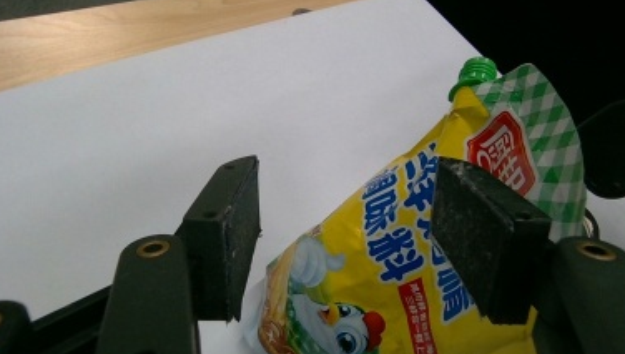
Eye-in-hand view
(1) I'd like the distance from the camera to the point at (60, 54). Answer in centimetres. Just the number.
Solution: 31.5
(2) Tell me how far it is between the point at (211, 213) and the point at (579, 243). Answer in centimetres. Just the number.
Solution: 7.3
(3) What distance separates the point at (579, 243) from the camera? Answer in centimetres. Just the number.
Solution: 6.8
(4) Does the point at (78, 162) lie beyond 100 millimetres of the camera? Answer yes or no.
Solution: yes
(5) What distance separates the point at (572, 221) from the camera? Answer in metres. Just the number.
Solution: 0.094
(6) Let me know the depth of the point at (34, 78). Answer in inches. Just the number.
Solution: 11.6
